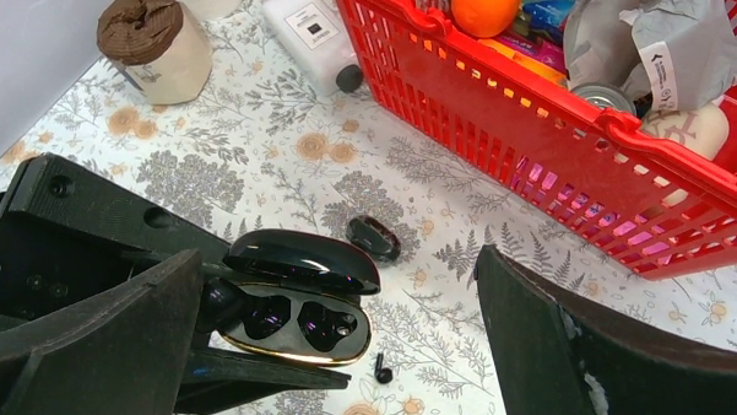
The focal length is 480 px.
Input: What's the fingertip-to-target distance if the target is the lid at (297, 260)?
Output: 15 mm
